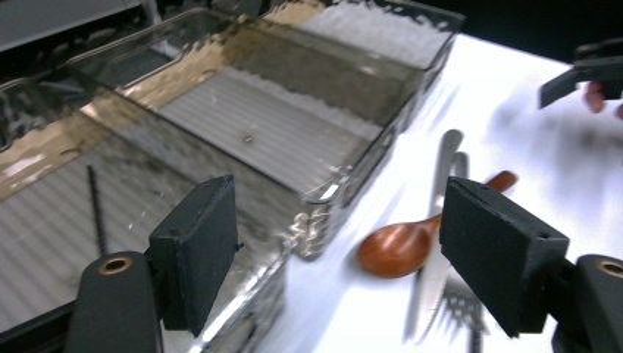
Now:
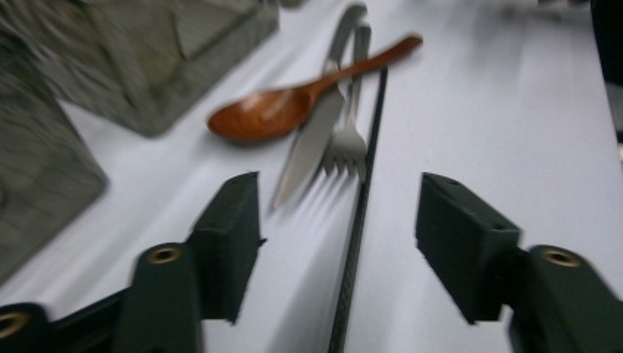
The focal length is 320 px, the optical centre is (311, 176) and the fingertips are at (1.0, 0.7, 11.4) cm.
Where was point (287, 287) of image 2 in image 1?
out of view
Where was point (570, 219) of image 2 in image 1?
out of view
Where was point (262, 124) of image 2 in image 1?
[395, 259]
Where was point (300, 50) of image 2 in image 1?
[409, 176]
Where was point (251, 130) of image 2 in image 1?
[387, 263]
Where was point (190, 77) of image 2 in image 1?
[341, 218]
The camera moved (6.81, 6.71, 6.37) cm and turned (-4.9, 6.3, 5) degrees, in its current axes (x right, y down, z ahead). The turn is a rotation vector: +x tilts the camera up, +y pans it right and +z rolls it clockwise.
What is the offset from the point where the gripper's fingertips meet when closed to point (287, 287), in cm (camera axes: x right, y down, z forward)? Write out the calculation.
Match in image 1: out of view, so can't triangulate
Estimated depth ~ 14.2 cm
Right of the camera = (x - centre x) * depth / focal length = (287 - 311) * 14.2 / 320 = -1.1 cm
Down from the camera = (y - centre y) * depth / focal length = (287 - 176) * 14.2 / 320 = 4.9 cm
From the fingertips = (right, down, depth) - fingertips = (-1.1, 4.9, 14.2) - (1.0, 0.7, 11.4) = (-2.1, 4.2, 2.8) cm
Is that point where the fingertips would close? no
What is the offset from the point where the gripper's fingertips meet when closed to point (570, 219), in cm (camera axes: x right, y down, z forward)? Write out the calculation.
Match in image 1: out of view, so can't triangulate
Estimated depth ~ 17.7 cm
Right of the camera ~ 14.5 cm
Down from the camera ~ 2.4 cm
From the fingertips = (right, down, depth) - fingertips = (14.5, 2.4, 17.7) - (1.0, 0.7, 11.4) = (13.5, 1.7, 6.3) cm
Is that point where the fingertips would close? no
